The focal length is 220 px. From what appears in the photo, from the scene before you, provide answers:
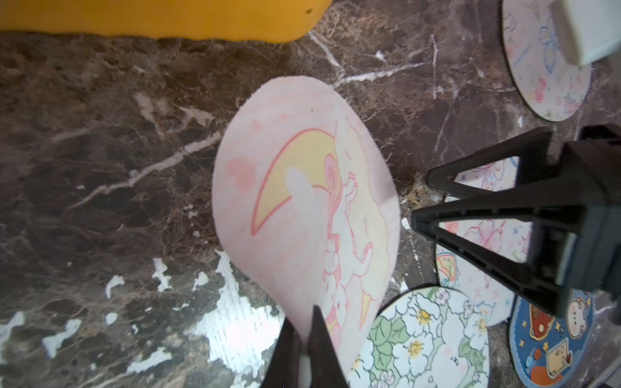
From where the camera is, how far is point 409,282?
20.0 centimetres

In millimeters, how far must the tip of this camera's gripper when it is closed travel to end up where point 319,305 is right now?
8

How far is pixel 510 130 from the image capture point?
240 millimetres

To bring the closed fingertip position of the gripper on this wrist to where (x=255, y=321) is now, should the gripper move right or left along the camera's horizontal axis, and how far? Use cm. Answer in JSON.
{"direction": "left", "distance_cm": 3.5}

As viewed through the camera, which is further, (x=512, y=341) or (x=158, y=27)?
(x=512, y=341)

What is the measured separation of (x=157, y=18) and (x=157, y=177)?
7.8cm

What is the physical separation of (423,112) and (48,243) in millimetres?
279

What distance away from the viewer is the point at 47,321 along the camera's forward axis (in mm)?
119

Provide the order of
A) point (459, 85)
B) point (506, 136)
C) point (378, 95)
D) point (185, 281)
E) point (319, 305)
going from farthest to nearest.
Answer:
point (506, 136) > point (459, 85) > point (378, 95) > point (185, 281) > point (319, 305)

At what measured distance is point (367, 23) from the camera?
17.9 centimetres

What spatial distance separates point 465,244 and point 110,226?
0.213m

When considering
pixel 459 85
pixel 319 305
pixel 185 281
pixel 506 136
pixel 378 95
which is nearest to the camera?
pixel 319 305

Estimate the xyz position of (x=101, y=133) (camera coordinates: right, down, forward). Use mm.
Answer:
(-117, -32, 125)

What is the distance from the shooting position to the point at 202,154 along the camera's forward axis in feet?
0.466

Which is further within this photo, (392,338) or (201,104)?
(392,338)

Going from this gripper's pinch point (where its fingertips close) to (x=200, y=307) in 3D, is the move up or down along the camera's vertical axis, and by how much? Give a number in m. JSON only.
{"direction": "down", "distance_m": 0.020}

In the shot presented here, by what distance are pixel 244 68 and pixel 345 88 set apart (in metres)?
0.078

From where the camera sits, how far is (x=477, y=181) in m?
0.221

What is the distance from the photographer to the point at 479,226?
224mm

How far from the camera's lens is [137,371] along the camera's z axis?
0.436ft

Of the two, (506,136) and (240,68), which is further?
(506,136)

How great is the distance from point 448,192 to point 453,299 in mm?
100

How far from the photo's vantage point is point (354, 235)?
0.163 meters

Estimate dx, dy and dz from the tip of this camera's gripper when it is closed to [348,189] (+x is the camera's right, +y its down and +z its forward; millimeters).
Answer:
(32, -53, 65)

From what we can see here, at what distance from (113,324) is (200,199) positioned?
0.084m

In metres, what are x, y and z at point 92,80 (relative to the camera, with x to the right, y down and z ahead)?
(-0.120, -0.060, 0.123)

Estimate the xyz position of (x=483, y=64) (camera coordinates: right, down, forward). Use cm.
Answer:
(18.6, -12.5, 22.5)
